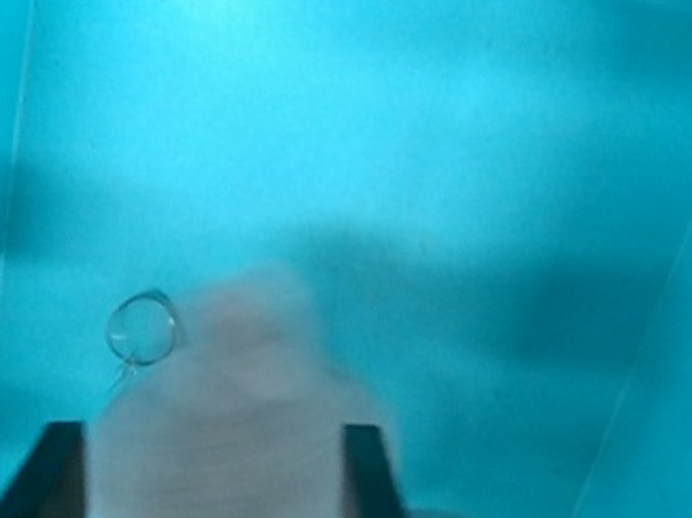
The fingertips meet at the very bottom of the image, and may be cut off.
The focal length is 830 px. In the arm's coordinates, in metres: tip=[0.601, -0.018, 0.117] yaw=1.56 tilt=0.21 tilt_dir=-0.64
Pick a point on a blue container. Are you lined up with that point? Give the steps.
Blue container: at (591, 181)
Going straight down, the gripper lands at: (275, 277)
Error right in the image ≈ 0.101 m
Error up in the image ≈ 0.035 m
Image right, in the arm's axes = (cos(yaw), sin(yaw)) = (cos(1.56), sin(1.56)) = (0.011, 1.000)
Image up, in the arm's axes = (-sin(yaw), cos(yaw)) = (-1.000, 0.011)
Move = error right × image right + error up × image up = 0.101 × (0.011, 1.000) + 0.035 × (-1.000, 0.011) = (-0.034, 0.101) m
Goal = tip + move = (0.601, -0.018) + (-0.034, 0.101) = (0.567, 0.083) m
Length of the move = √((-0.034)² + 0.101²) = 0.107 m
Lined up (within 0.02 m)? 0.107 ≥ 0.02, so no
